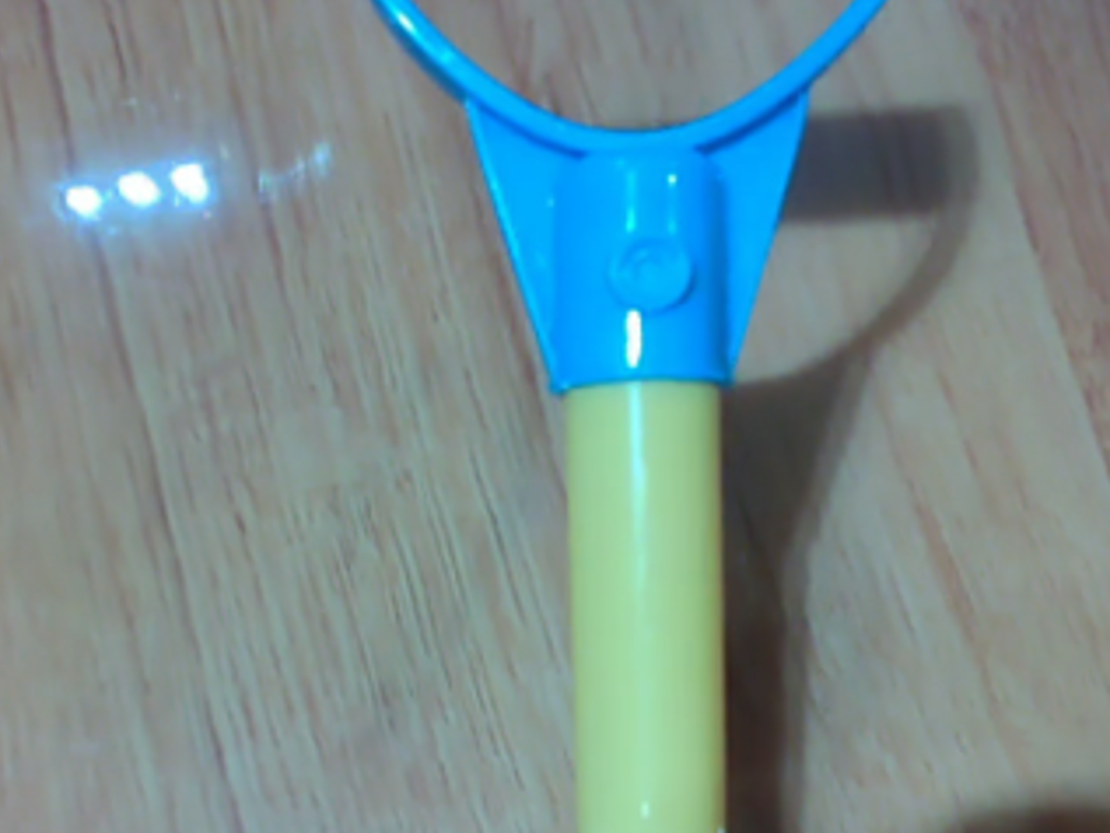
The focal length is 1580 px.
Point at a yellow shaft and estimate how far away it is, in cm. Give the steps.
Pixel: (639, 425)
Endpoints: (574, 708), (721, 703)
Apparent size = √((721 - 574)² + (708 - 703)²) = 147 px
Physical size ≈ 1.6 cm
Distance = focal length · physical size / apparent size = 1580 · 1.6 / 147 = 17.2 cm
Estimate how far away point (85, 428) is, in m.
0.328
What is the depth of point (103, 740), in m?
0.309
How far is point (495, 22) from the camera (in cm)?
34.3
